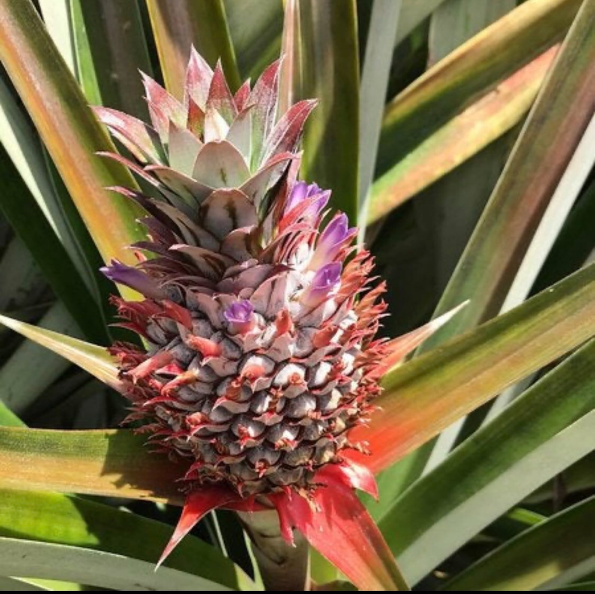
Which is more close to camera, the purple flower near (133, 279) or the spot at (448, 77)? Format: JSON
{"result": "purple flower near (133, 279)"}
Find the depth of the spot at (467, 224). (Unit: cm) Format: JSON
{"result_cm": 54.7}
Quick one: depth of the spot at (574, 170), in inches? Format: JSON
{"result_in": 17.5}
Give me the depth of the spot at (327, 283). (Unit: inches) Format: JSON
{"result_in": 14.6}
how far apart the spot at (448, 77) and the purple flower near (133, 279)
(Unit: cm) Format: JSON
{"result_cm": 19.2}
